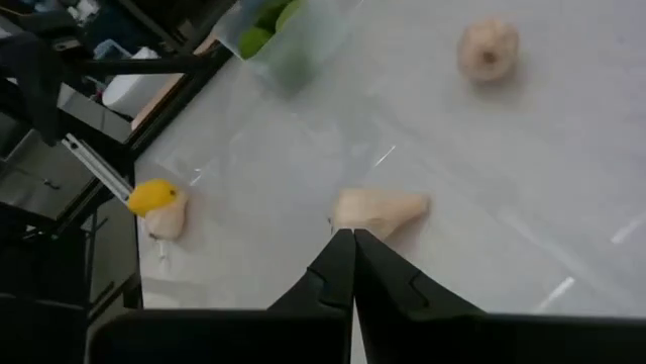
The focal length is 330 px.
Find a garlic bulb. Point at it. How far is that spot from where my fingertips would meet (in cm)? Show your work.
Where the fingertips would meet: at (357, 240), depth ≈ 10.9 cm
Garlic bulb: at (488, 49), depth ≈ 21.7 cm
Ahead = object depth − fingertip depth = 21.7 − 10.9 = 10.8 cm
Right of the fingertips ≈ 9.8 cm
Down from the fingertips ≈ -10.8 cm
Distance = √(ahead² + right² + down²) = √(10.8² + 9.8² + (-10.8)²) = 18.1 cm
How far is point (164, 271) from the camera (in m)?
0.362
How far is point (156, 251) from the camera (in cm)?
39.0
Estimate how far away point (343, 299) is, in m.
0.062
